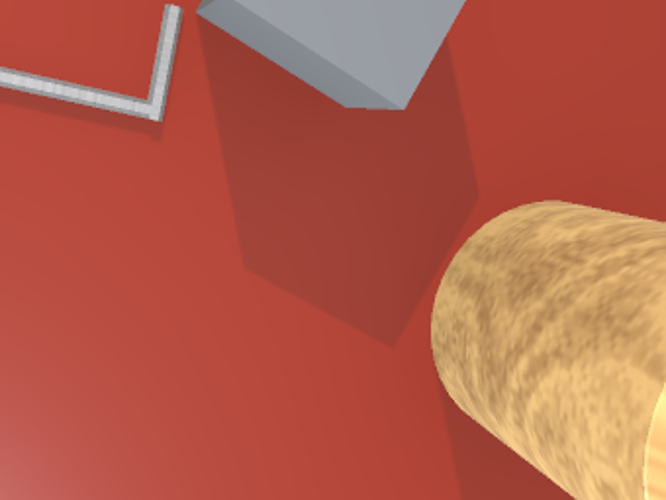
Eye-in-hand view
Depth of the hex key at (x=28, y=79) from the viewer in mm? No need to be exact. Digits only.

190

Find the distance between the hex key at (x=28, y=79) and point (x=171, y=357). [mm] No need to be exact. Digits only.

65

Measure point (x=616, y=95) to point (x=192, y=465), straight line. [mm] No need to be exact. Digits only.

132

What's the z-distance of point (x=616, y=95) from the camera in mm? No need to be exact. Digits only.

229

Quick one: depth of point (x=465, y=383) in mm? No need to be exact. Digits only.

209

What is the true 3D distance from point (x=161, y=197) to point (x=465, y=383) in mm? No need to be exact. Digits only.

77

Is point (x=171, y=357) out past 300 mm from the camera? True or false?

false

